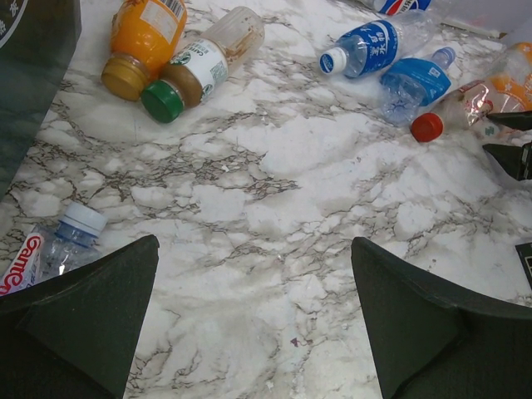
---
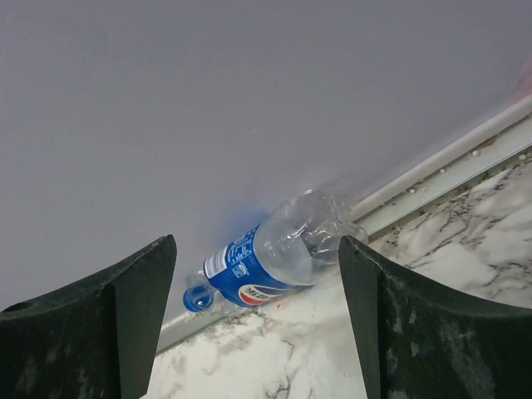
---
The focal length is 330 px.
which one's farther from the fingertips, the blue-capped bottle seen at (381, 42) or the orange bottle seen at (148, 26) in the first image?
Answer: blue-capped bottle
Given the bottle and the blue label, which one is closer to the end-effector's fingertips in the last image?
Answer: bottle
